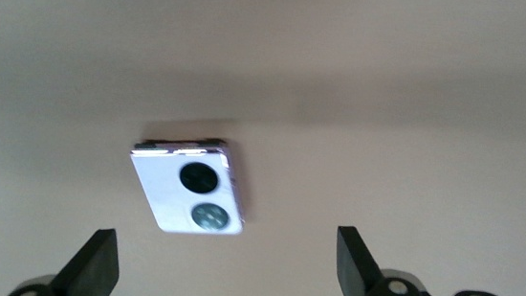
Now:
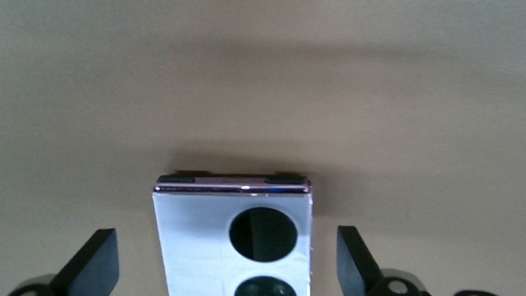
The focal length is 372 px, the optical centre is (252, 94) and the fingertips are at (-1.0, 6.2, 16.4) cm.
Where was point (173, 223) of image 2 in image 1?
[146, 172]
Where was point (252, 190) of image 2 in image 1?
[188, 151]
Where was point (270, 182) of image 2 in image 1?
[199, 146]
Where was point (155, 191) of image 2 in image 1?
[131, 153]
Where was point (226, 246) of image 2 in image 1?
[179, 185]
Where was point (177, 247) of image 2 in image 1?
[151, 186]
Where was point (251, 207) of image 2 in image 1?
[189, 161]
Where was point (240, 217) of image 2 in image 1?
[184, 168]
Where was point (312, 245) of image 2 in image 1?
[233, 184]
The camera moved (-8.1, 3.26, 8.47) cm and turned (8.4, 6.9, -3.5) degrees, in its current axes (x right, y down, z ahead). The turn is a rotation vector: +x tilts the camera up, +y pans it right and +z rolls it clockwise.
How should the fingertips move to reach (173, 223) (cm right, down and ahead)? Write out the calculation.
In image 1: (146, 172)
Lens distortion: small
Without the rotation = (146, 172) rotated by (-8.4, -6.9, 3.5) degrees = (83, 227)
Disparity in x = 83 − 173 = -90 px
Pixels from centre = 83 − 252 = -169 px
Depth = (focal length × move right − pixels from centre × move ahead) / disparity = (372 × (-8.1) − (-169) × 8.47) / (-90) = (-3013.2 − (-1431.43)) / (-90) = -1581.77 / (-90) = 17.6 cm
Right of the camera = (x − centre x) × depth / focal length = (173 − 252) × 17.6 / 372 = -3.7 cm
Down from the camera = (y − centre y) × depth / focal length = (223 − 94) × 17.6 / 372 = 6.1 cm
Offset = (right, down, depth) − fingertips = (-3.7, 6.1, 17.6) − (-1.0, 6.2, 16.4) = (-2.7, -0.1, 1.2) cm
Between the fingers? maybe
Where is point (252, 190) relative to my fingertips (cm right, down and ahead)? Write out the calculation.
In image 1: (188, 151)
Lens distortion: small
Without the rotation = (188, 151) rotated by (-8.4, -6.9, 3.5) degrees = (132, 205)
Disparity in x = 132 − 252 = -120 px
Pixels from centre = 132 − 252 = -120 px
Depth = (focal length × move right − pixels from centre × move ahead) / disparity = (372 × (-8.1) − (-120) × 8.47) / (-120) = (-3013.2 − (-1016.4)) / (-120) = -1996.8 / (-120) = 16.6 cm
Right of the camera = (x − centre x) × depth / focal length = (252 − 252) × 16.6 / 372 = 0.0 cm
Down from the camera = (y − centre y) × depth / focal length = (190 − 94) × 16.6 / 372 = 4.3 cm
Offset = (right, down, depth) − fingertips = (0.0, 4.3, 16.6) − (-1.0, 6.2, 16.4) = (1.0, -1.9, 0.2) cm
Between the fingers? no
